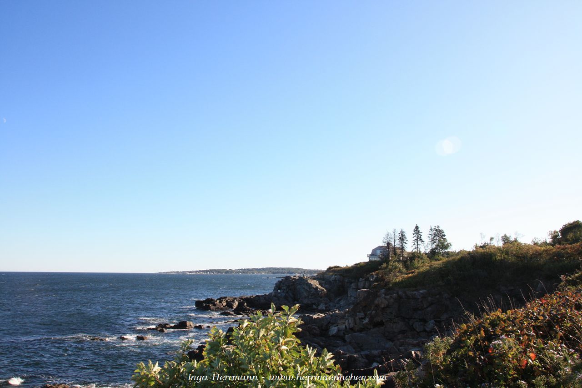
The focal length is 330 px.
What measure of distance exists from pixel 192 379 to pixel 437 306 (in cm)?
2807

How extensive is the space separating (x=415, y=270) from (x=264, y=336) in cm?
3527

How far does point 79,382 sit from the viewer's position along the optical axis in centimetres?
2362

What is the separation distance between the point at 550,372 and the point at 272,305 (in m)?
5.63

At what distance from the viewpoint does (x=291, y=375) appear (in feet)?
14.8

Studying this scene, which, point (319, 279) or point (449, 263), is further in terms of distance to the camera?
point (319, 279)

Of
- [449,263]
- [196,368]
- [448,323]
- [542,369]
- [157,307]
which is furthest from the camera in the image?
[157,307]

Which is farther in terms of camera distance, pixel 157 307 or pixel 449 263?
pixel 157 307

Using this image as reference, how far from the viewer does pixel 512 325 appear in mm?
8023

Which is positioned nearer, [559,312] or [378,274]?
[559,312]

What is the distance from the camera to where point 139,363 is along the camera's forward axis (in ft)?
15.3

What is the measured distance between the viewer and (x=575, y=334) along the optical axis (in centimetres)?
761

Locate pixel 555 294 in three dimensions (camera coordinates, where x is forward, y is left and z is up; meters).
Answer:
(11.21, -9.06, -3.42)

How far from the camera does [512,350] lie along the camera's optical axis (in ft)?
21.5

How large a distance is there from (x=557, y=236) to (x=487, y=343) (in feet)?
140

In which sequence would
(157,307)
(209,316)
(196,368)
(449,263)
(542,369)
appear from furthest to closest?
(157,307)
(209,316)
(449,263)
(542,369)
(196,368)

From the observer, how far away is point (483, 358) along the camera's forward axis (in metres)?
7.03

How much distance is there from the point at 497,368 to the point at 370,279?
128ft

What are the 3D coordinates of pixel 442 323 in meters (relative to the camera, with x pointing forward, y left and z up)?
(24.55, -11.36, -9.70)

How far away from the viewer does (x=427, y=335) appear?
25656 mm

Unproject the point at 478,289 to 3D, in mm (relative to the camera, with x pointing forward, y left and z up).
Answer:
(28172, -16082, -8207)

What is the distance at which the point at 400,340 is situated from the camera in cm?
2498

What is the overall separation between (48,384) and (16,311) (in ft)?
144
